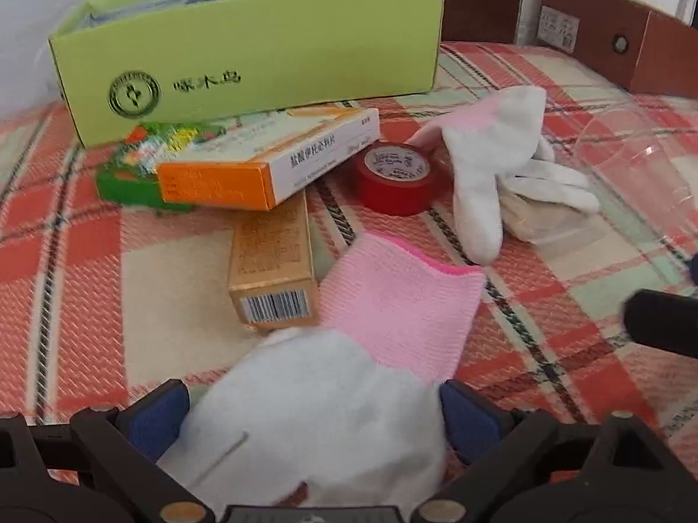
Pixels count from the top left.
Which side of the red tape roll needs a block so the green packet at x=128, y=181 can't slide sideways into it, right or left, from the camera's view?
left
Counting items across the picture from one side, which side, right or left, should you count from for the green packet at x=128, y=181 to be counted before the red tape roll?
left
